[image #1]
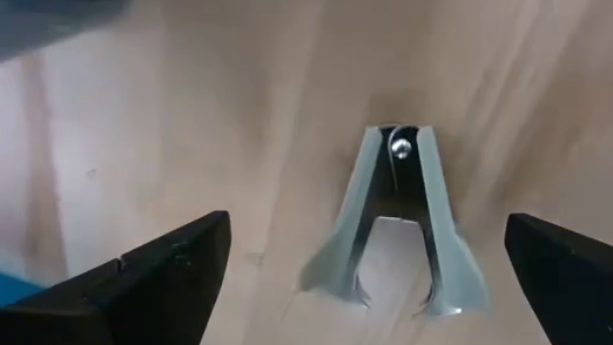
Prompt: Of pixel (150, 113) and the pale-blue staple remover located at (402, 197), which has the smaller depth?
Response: pale-blue staple remover located at (402, 197)

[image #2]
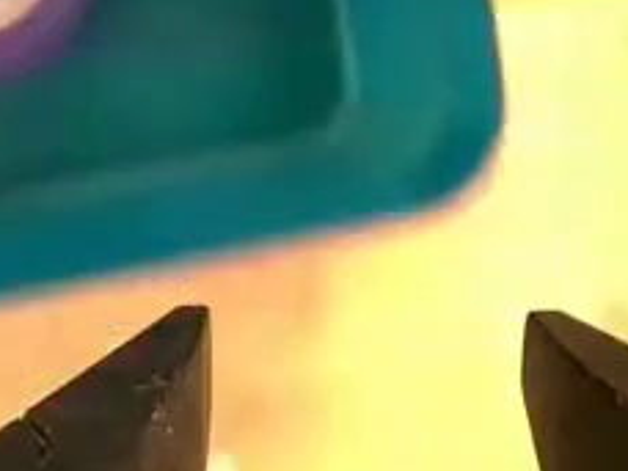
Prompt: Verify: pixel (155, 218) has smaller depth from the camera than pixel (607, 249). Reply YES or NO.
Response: YES

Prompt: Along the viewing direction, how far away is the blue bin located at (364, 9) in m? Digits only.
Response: 0.213

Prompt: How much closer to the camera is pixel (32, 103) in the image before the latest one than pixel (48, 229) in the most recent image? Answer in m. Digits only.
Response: 0.054

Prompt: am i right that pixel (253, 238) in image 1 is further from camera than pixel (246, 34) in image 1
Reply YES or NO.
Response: YES

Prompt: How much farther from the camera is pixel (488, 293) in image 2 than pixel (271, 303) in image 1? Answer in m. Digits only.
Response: 0.089

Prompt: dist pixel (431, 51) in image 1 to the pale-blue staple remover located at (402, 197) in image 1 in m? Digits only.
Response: 0.040

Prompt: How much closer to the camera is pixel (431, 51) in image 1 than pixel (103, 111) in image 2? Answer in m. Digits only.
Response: 0.112

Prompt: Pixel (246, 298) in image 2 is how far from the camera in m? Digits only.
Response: 0.228

